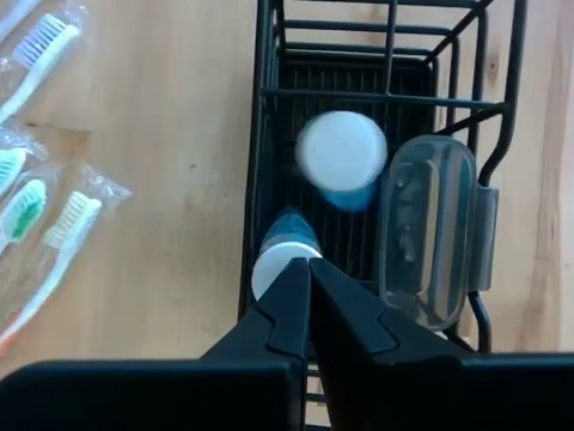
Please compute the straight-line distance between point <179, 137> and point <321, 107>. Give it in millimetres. about 76 mm
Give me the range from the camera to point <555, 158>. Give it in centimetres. about 22.9 cm
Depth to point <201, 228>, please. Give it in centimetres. about 20.9 cm
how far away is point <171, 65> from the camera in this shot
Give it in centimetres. about 20.1 cm
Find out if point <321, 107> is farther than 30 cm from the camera no
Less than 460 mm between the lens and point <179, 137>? yes
